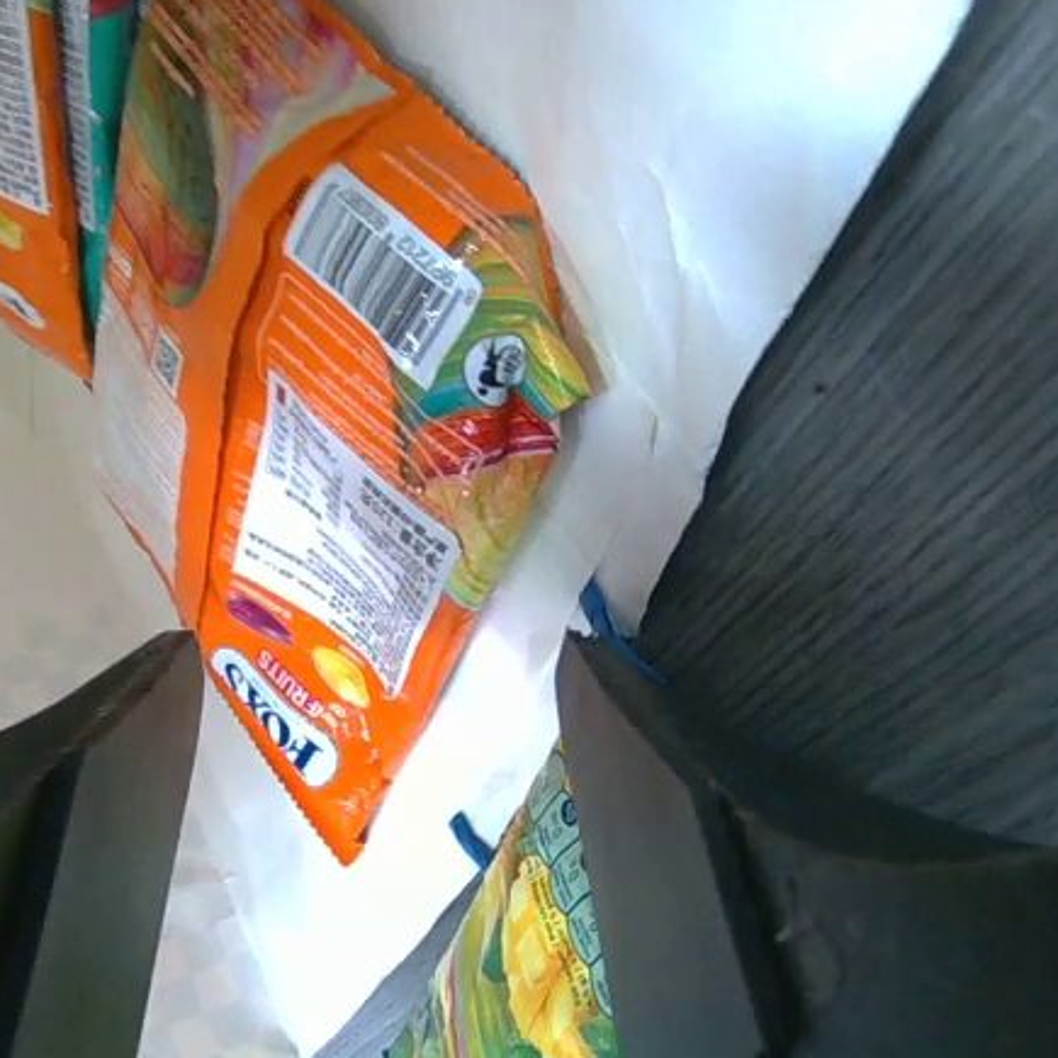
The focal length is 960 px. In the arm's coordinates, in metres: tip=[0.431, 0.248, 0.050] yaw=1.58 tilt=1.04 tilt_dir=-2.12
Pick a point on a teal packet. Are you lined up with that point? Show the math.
Teal packet: at (103, 8)
Spot straight below the gripper: (545, 600)
Offset right in the picture ≈ -0.089 m
Offset up in the picture ≈ 0.098 m
Picture right, in the arm's axes = (cos(yaw), sin(yaw)) = (cos(1.58), sin(1.58)) = (-0.009, 1.000)
Picture up, in the arm's axes = (-sin(yaw), cos(yaw)) = (-1.000, -0.009)
Move = offset right × picture right + offset up × picture up = -0.089 × (-0.009, 1.000) + 0.098 × (-1.000, -0.009) = (-0.097, -0.090) m
Target = tip + move = (0.431, 0.248) + (-0.097, -0.090) = (0.334, 0.158) m
Distance to move = √((-0.097)² + (-0.090)²) = 0.132 m
Lined up (within 0.02 m)? 0.132 ≥ 0.02, so no
